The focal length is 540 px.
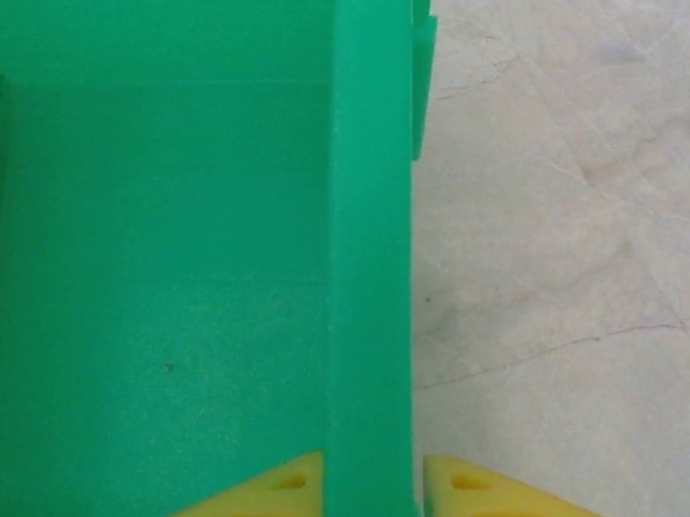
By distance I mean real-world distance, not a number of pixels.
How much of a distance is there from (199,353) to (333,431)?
0.087 metres

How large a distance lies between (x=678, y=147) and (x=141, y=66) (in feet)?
0.477

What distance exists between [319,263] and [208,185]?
3.8 centimetres

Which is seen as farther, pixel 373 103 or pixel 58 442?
pixel 58 442

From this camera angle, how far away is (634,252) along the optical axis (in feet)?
0.458

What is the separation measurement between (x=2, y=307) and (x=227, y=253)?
63 mm

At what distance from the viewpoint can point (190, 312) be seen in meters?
0.146

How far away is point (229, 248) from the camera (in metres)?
0.148

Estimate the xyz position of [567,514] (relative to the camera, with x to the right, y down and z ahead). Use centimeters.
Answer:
(2.8, 3.3, 6.6)

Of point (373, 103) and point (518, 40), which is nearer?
point (373, 103)

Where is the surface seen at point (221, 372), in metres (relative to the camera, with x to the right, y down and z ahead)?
(-0.033, 0.030, 0.143)

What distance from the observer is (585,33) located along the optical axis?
147mm

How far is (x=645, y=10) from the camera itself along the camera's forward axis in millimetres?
146

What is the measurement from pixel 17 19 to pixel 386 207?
0.114 m

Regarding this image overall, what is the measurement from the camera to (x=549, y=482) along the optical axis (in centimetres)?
13.6

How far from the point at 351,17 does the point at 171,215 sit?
0.309ft

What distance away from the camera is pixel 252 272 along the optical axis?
0.480ft

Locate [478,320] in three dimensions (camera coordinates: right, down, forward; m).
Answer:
(0.036, 0.017, 0.142)

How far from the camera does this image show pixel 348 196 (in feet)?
0.227

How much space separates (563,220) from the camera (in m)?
0.142
